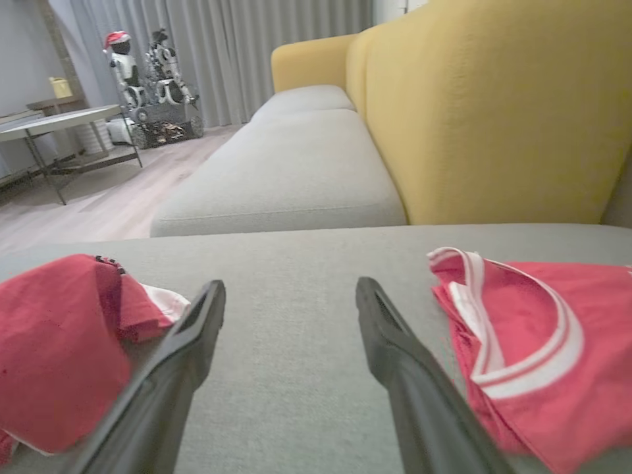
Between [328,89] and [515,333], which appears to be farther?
[328,89]

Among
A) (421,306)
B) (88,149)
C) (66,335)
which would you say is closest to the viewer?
(66,335)

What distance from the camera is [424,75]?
23.78 inches

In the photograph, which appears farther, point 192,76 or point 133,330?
point 192,76

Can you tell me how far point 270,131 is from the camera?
118.5 cm

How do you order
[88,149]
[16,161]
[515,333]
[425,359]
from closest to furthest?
[425,359] < [515,333] < [16,161] < [88,149]

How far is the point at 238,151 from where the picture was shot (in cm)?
99.8

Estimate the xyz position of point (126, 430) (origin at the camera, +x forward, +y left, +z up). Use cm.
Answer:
(5.3, 3.5, -3.5)

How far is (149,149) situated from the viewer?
3074 millimetres

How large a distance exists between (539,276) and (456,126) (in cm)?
32.4

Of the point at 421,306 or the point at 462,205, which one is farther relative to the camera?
the point at 462,205

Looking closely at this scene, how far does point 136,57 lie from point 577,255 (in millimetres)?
4339

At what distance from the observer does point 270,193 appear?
0.701m

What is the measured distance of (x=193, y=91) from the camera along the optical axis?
3.361 metres

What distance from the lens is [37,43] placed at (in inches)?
108.96

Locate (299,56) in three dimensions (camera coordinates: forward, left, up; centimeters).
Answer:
(272.0, 13.8, 145.8)

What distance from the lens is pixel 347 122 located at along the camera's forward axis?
128.2 cm

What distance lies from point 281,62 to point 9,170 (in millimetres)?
2221

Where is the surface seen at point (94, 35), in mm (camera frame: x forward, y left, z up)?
(3405, 2407, 2200)

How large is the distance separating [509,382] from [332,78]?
2867mm

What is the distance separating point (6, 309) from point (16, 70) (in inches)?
142.42

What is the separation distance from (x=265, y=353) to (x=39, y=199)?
2586mm

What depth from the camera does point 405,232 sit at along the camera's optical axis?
459 mm
